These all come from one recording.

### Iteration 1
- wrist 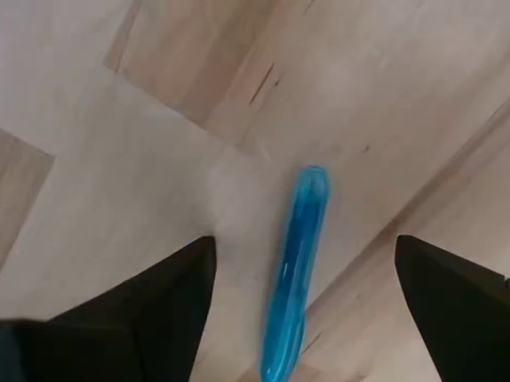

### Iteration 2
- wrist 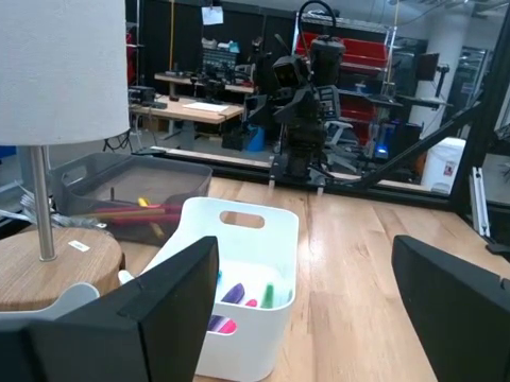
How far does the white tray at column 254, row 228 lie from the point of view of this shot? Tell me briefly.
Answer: 450 millimeters, roughly.
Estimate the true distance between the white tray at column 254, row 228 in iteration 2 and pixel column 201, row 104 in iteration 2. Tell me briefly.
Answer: Around 2180 millimeters.
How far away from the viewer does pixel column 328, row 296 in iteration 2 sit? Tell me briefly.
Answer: Depth: 405 millimeters.
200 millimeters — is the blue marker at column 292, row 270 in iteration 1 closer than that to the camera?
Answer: yes
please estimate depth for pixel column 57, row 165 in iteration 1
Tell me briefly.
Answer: Depth: 99 millimeters.
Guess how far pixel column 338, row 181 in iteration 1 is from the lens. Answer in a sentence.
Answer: Its depth is about 104 millimeters.
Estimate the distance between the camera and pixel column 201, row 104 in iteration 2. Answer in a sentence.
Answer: That's 2491 millimeters.
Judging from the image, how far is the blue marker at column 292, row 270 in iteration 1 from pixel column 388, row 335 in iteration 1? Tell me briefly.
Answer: approx 60 millimeters
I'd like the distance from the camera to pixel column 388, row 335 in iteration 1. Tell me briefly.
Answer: Looks like 136 millimeters.
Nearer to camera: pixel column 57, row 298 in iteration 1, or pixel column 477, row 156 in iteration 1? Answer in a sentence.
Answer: It looks like pixel column 477, row 156 in iteration 1 is nearer.
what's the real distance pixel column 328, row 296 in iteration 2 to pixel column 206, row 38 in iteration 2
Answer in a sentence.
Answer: My estimate is 5503 millimeters.
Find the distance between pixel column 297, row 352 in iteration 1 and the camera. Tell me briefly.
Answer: 128 millimeters, roughly.
